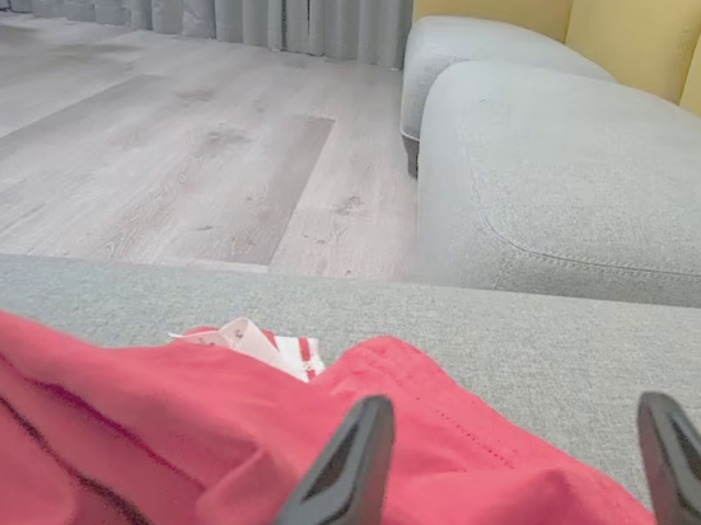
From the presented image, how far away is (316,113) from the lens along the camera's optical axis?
2310mm

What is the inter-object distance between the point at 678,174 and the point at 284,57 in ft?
9.330

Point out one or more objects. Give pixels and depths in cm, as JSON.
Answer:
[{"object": "wooden floor", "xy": [17, 135], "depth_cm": 177.6}]

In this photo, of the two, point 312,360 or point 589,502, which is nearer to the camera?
point 589,502

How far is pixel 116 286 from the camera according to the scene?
0.325 m

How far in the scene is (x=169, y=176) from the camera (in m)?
1.608

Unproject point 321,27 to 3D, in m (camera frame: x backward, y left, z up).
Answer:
(-3.437, 0.117, 1.156)

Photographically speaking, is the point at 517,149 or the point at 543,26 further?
the point at 543,26

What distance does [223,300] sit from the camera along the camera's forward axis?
12.12 inches

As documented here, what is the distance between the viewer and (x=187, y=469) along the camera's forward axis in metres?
0.100

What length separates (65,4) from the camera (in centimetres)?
347.8

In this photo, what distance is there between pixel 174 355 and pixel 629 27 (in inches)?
77.12

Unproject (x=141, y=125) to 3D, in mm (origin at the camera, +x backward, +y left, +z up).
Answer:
(-1975, 551, 364)

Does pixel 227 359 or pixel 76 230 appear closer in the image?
pixel 227 359

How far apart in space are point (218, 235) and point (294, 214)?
19.6cm

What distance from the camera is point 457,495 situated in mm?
157

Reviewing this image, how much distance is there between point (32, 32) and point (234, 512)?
336.3 centimetres

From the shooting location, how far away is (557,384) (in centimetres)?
24.4
